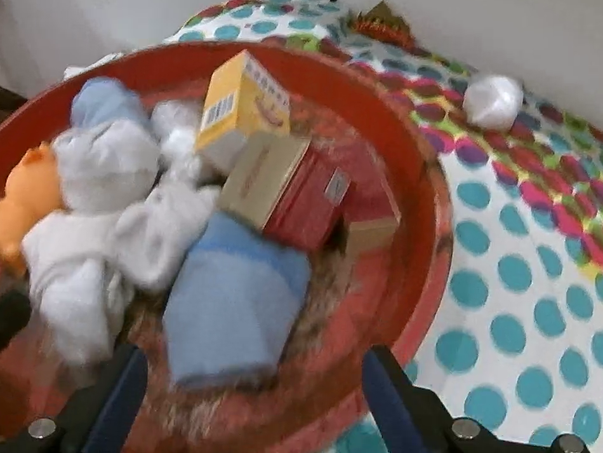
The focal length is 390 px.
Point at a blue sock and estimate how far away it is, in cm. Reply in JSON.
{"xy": [231, 307], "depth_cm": 15.6}
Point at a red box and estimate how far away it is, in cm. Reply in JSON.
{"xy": [311, 201], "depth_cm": 17.5}
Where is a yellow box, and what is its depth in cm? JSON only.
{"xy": [238, 109], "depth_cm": 20.0}
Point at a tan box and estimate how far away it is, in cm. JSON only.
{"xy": [266, 179], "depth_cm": 17.4}
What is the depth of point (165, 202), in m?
0.181
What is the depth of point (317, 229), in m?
0.182
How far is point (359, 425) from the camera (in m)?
0.160
